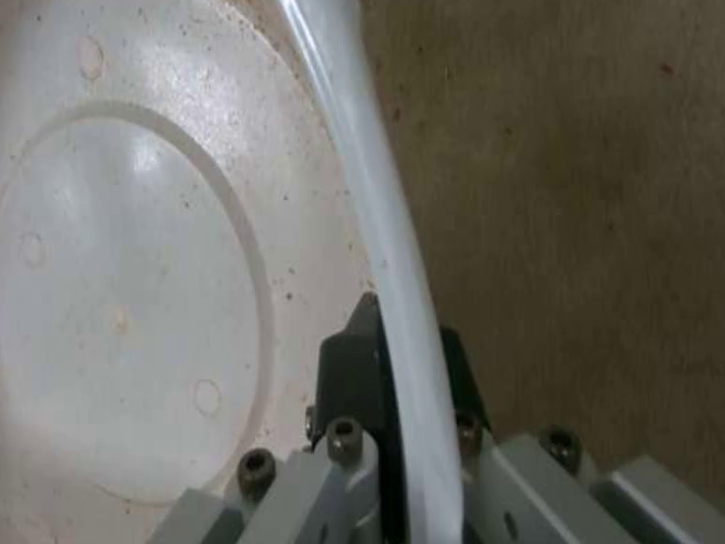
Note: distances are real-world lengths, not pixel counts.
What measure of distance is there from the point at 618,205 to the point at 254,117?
2.133 ft

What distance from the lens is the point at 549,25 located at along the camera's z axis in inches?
25.90

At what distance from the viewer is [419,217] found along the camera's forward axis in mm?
789

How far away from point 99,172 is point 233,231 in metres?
0.054

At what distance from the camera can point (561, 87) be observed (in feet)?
2.204

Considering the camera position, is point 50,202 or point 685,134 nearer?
point 50,202

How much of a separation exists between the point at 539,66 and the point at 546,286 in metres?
0.251

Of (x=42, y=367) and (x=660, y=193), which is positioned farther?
(x=660, y=193)

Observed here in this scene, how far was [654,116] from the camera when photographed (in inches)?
24.78

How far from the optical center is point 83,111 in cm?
16.6

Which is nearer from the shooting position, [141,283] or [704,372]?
[141,283]

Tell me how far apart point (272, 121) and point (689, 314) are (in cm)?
70.1

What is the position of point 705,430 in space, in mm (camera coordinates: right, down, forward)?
(494, 172, 678)

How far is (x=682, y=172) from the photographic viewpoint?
627 millimetres

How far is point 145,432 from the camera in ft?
0.589

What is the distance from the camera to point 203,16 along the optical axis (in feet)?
0.512

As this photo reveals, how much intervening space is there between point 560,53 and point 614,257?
23.4 cm

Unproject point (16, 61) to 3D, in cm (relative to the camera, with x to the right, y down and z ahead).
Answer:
(-12.7, -5.8, 16.4)

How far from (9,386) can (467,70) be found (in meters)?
0.661

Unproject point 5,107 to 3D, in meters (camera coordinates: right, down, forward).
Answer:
(-0.135, -0.046, 0.168)

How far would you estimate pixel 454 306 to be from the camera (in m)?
0.807
